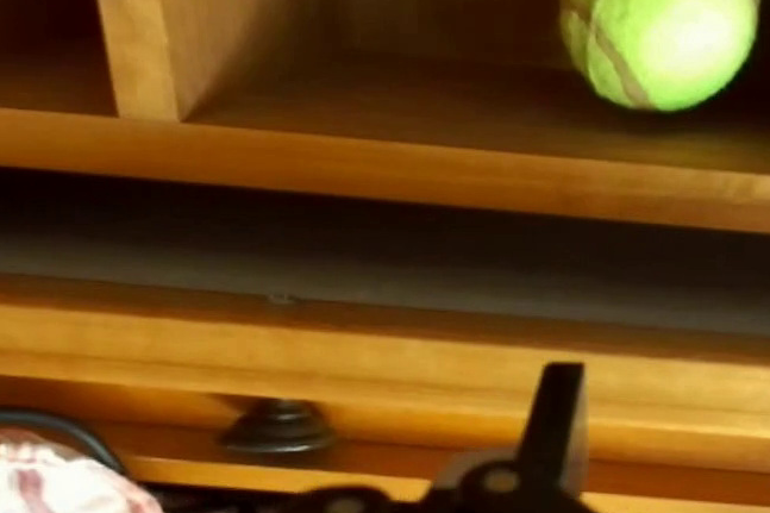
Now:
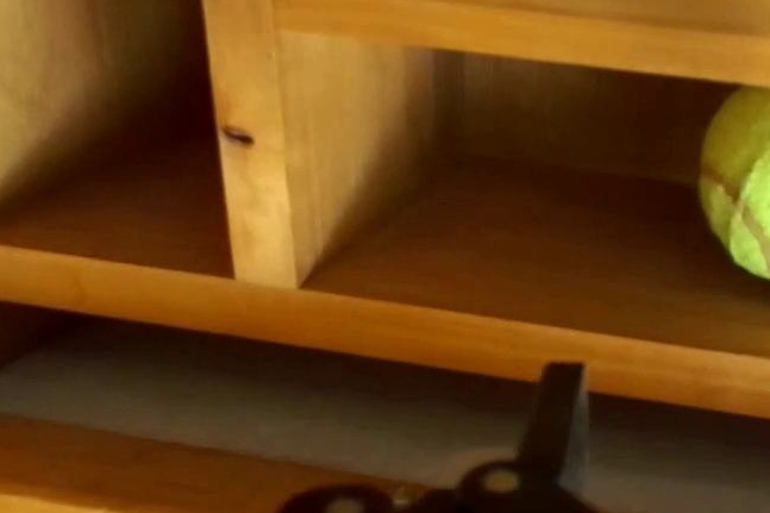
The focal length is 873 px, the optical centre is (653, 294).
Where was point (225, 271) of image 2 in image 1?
[108, 110]
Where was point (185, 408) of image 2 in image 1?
[78, 261]
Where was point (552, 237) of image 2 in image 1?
[432, 98]
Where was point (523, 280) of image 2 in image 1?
[401, 121]
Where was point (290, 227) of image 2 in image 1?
[170, 60]
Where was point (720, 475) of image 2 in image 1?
[594, 287]
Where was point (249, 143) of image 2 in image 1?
out of view
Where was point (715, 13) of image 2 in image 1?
out of view
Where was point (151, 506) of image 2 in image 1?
[42, 299]
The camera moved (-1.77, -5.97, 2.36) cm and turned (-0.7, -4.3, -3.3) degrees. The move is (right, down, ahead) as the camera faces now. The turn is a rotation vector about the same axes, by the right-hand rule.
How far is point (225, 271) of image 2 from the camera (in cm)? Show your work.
In image 1: (108, 110)
Lens distortion: small
Without the rotation = (108, 110) rotated by (0.7, 4.3, 3.3) degrees = (205, 79)
Shift in y = 79 - 271 = -192 px
Pixels from centre = 79 - 294 = -215 px
Depth = (focal length · move down - pixels from centre · move ahead) / shift = (873 · (-5.97) - (-215) · 2.36) / (-192) = (-5211.81 - (-507.4)) / (-192) = -4704.41 / (-192) = 24.5 cm
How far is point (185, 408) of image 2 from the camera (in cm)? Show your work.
In image 1: (78, 261)
Lens distortion: small
Without the rotation = (78, 261) rotated by (0.7, 4.3, 3.3) degrees = (170, 222)
Shift in y = 222 - 408 = -186 px
Pixels from centre = 222 - 294 = -72 px
Depth = (focal length · move down - pixels from centre · move ahead) / shift = (873 · (-5.97) - (-72) · 2.36) / (-186) = (-5211.81 - (-169.92)) / (-186) = -5041.89 / (-186) = 27.1 cm
